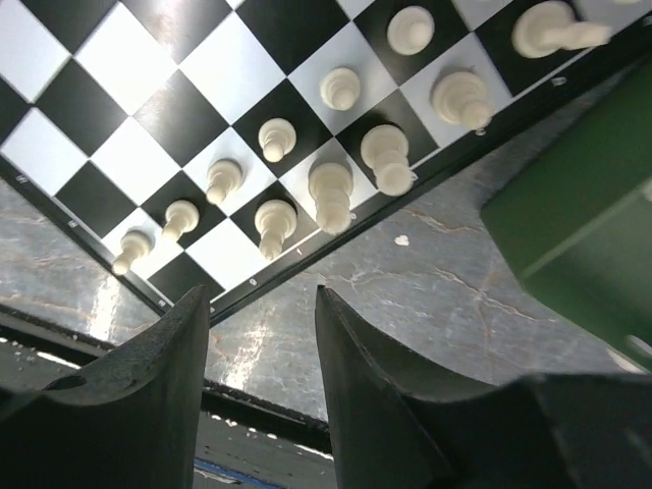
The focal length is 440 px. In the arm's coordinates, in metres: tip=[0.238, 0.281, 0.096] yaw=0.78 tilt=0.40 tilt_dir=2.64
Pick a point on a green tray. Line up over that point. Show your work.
Green tray: pixel (613, 246)
Going straight down, the gripper lands at: (276, 230)
Error right in the picture ≈ 0.164 m
Error up in the picture ≈ -0.017 m
Picture right, in the arm's axes = (cos(yaw), sin(yaw)) = (cos(0.78), sin(0.78)) = (0.711, 0.703)
Picture up, in the arm's axes = (-sin(yaw), cos(yaw)) = (-0.703, 0.711)
Move = error right × picture right + error up × picture up = 0.164 × (0.711, 0.703) + (-0.017) × (-0.703, 0.711) = (0.129, 0.103) m
Goal = tip + move = (0.238, 0.281) + (0.129, 0.103) = (0.367, 0.384) m
Distance to move = √(0.129² + 0.103²) = 0.165 m
Lined up already (within 0.02 m)? 0.165 ≥ 0.02, so no
